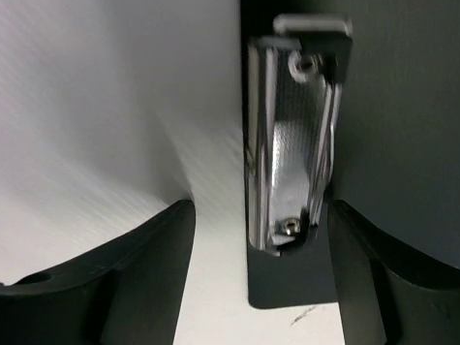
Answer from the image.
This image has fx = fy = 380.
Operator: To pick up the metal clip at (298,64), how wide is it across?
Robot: 3 cm.
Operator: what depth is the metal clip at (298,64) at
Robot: 11 cm.
